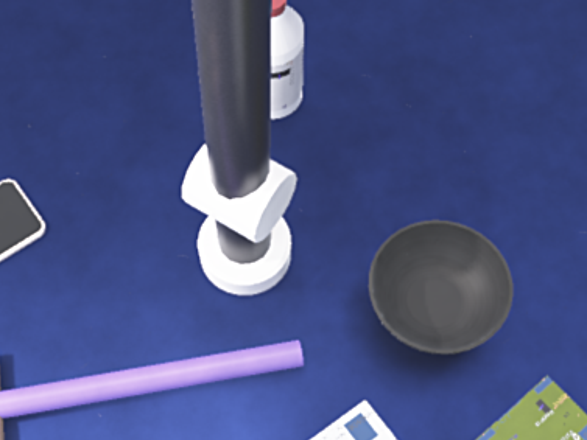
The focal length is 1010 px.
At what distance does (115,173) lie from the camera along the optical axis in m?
1.058

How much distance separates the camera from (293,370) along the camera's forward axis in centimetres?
96.4

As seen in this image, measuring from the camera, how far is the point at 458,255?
1001mm

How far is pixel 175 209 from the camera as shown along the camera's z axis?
104.0cm

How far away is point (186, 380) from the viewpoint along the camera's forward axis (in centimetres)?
93.7

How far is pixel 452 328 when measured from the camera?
0.979 meters
